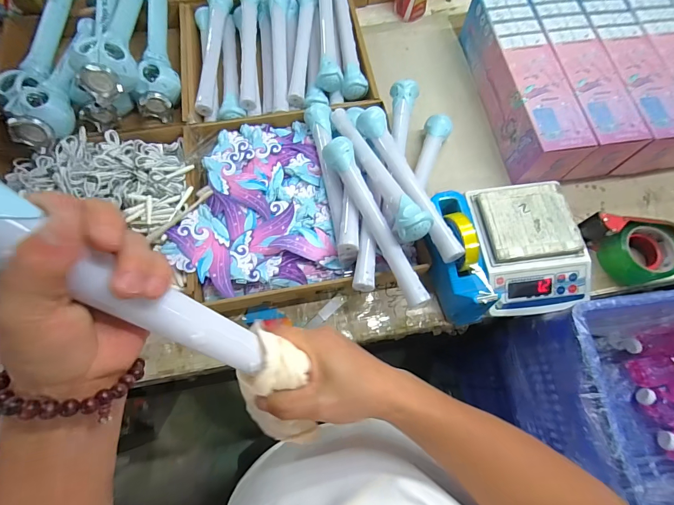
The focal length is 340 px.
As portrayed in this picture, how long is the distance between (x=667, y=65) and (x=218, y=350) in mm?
901

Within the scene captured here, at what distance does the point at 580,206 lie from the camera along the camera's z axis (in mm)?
672

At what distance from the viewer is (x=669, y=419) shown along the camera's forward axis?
67.6cm

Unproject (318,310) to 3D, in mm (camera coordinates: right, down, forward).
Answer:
(-32, 100, 592)

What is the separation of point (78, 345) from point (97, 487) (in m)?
0.108

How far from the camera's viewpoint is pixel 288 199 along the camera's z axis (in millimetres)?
615

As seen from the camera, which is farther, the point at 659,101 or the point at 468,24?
the point at 468,24

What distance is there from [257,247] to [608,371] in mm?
783

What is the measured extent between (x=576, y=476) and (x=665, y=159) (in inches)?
25.98

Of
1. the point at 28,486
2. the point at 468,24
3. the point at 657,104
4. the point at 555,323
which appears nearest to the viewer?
the point at 28,486

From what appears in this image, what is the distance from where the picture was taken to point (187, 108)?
2.190ft

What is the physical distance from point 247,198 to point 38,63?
529mm

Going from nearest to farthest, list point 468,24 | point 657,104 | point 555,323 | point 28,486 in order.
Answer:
point 28,486 → point 555,323 → point 657,104 → point 468,24

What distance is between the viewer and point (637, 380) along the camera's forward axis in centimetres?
73.1

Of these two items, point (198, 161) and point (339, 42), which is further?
point (339, 42)

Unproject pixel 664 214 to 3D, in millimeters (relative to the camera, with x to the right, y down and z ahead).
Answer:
(638, -73, 667)

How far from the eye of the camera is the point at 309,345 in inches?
10.73

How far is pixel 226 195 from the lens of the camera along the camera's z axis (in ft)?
1.991

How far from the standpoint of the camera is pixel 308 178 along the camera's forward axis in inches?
25.20

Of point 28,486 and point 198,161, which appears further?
point 198,161

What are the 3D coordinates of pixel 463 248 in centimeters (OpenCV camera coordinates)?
(18.6, -0.5, 50.6)

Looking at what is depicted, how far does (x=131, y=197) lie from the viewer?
0.582 meters

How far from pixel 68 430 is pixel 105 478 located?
0.053 meters
